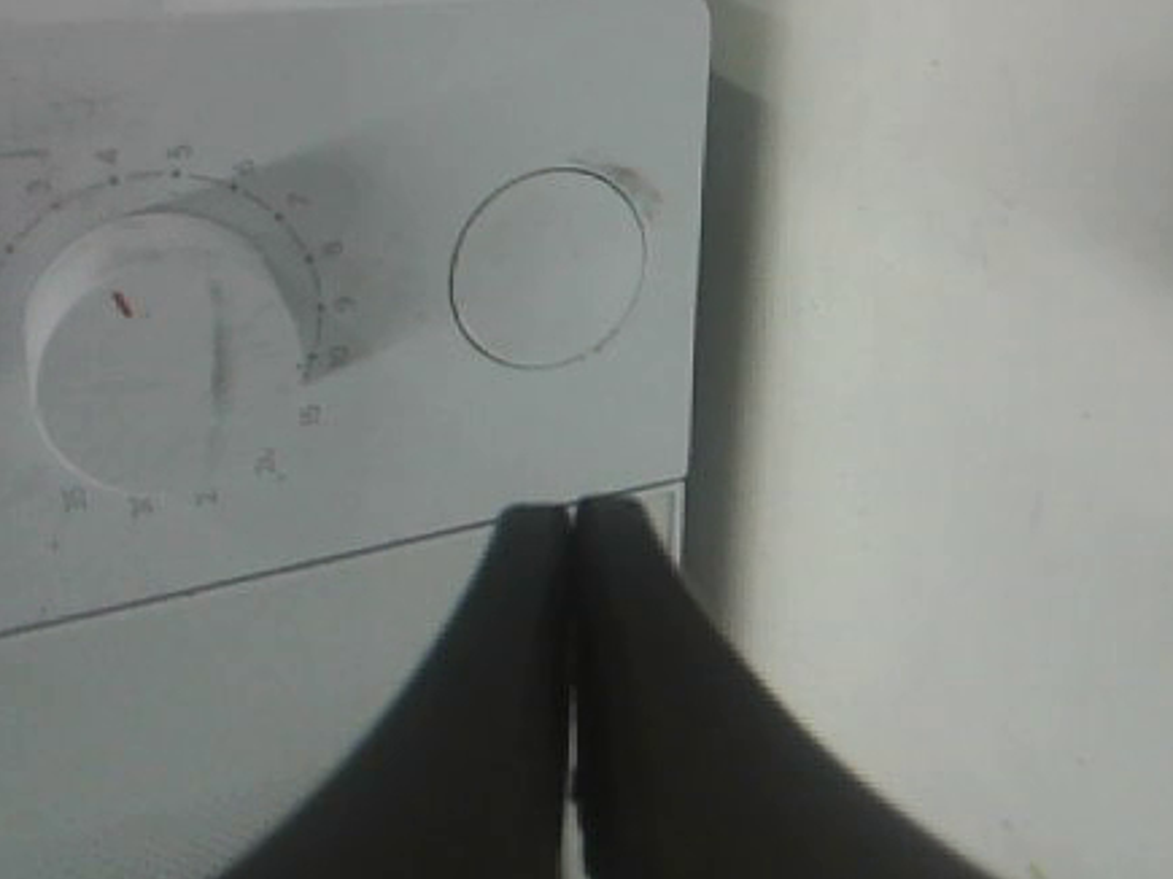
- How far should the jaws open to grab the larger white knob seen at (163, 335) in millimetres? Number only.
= 35
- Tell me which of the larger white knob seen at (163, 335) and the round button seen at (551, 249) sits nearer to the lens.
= larger white knob
